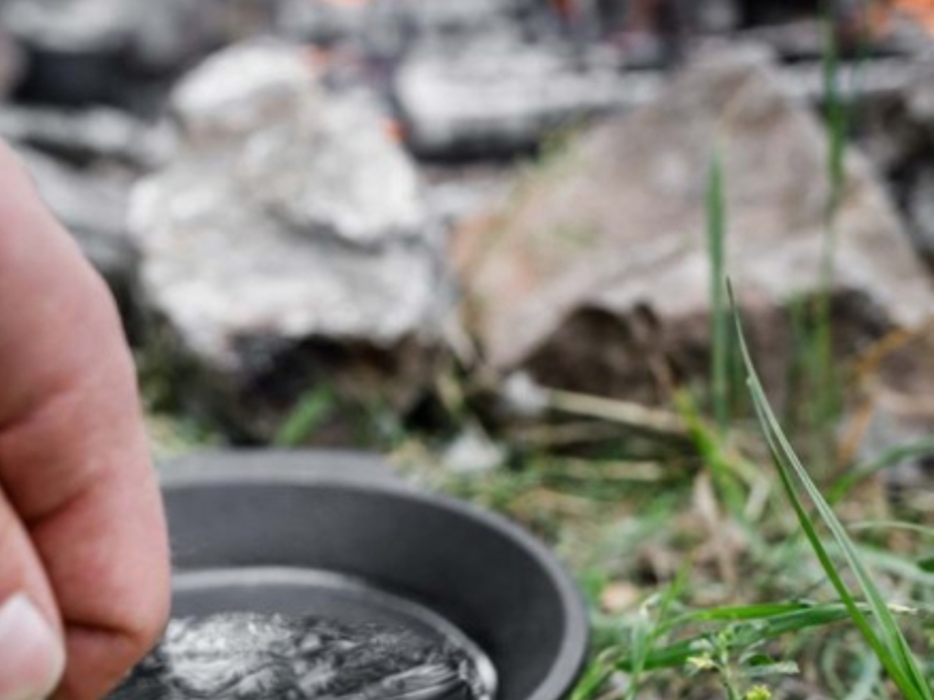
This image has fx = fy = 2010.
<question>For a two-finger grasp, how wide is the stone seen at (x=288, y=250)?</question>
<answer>approximately 5.0 in</answer>
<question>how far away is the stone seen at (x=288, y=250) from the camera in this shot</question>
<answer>approximately 27.8 in</answer>
